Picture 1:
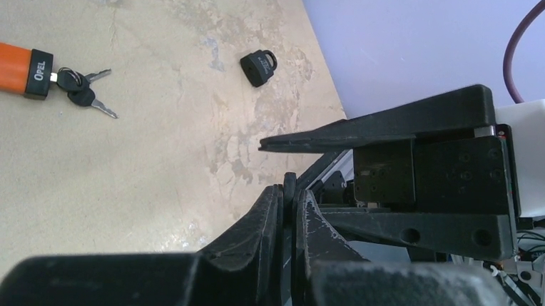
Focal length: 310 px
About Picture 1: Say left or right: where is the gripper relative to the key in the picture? right
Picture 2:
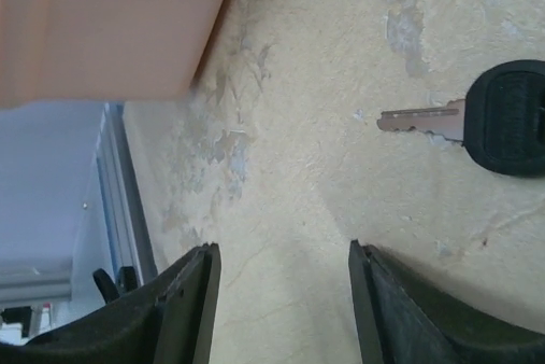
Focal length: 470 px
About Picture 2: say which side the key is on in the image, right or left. right
